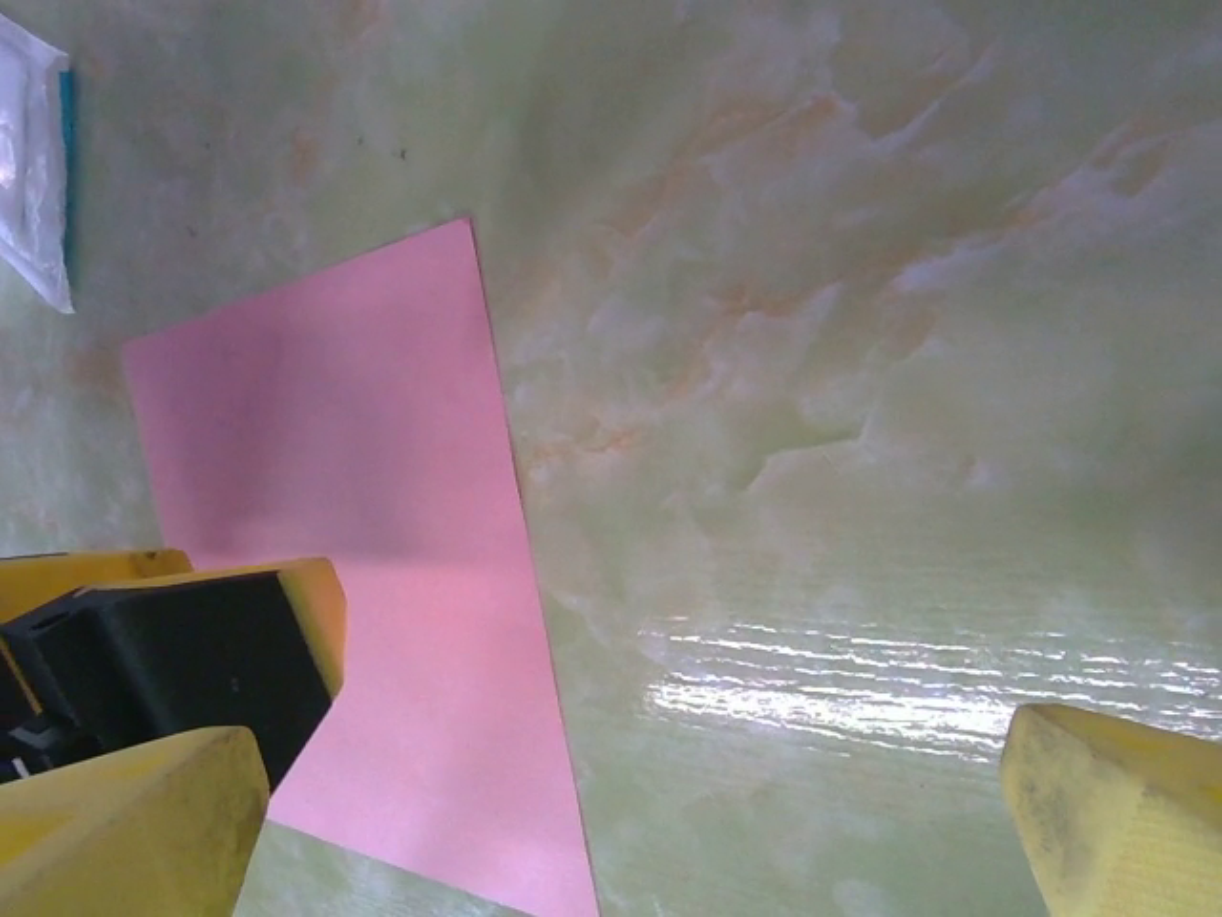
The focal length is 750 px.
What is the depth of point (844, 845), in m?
0.158
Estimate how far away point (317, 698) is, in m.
0.176
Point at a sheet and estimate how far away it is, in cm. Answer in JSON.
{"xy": [361, 535], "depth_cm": 23.0}
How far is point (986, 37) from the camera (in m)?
0.117
